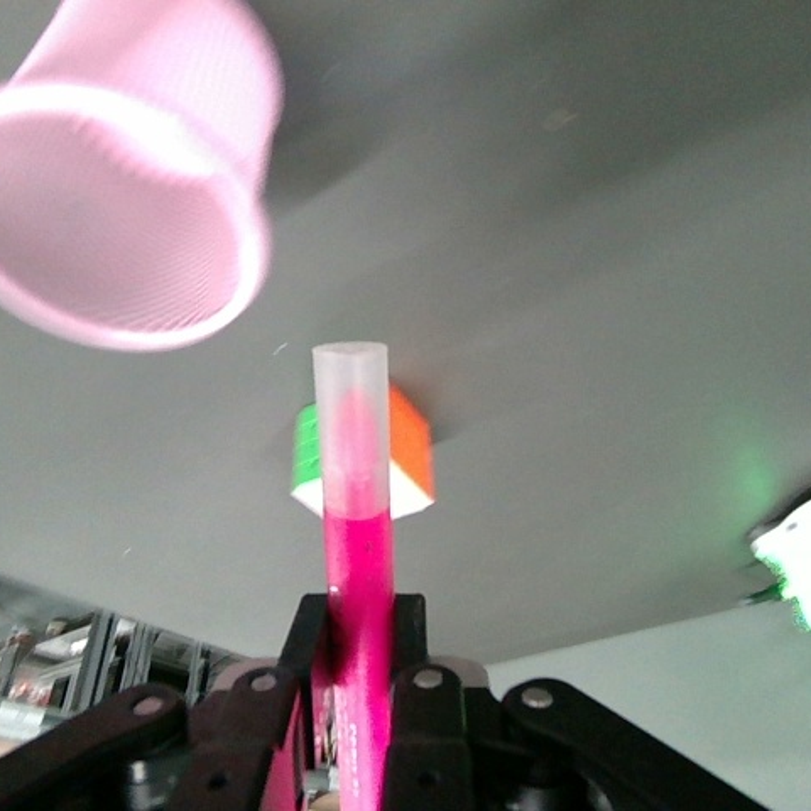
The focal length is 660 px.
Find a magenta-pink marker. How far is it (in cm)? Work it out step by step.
Position in the image: (350, 370)
Edges: (328, 578), (392, 574)
Apparent size = √((392 - 328)² + (578 - 574)²) = 64 px
Real size ≈ 1.4 cm
Depth = focal length · real size / apparent size = 660 · 1.4 / 64 = 14.4 cm
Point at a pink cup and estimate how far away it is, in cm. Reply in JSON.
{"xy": [93, 185], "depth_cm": 24.1}
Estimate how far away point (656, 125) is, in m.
0.268
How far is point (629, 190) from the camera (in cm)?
29.2
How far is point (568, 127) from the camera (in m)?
0.268
